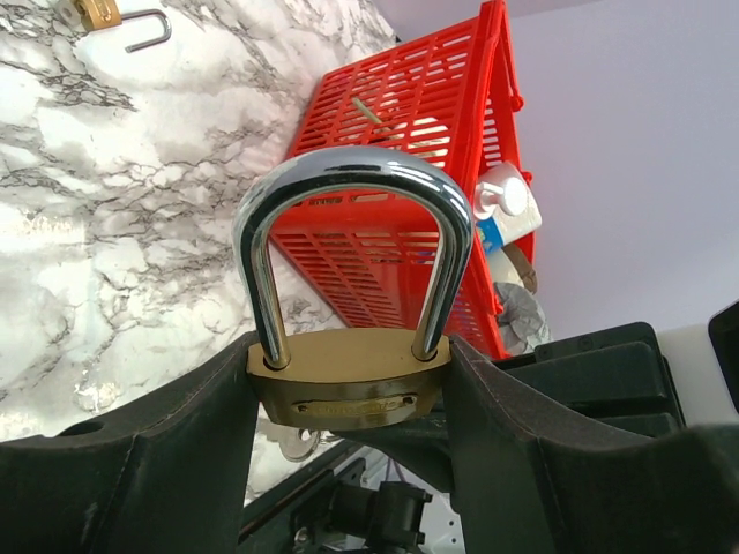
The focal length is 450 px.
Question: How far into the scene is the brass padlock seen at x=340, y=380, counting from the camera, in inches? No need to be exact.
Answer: 5 inches.

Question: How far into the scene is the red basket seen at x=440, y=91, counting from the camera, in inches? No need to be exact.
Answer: 18 inches.

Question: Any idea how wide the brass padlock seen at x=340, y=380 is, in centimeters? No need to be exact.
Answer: 5 centimeters.

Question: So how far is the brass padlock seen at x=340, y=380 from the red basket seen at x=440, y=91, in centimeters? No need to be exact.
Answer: 40 centimeters.

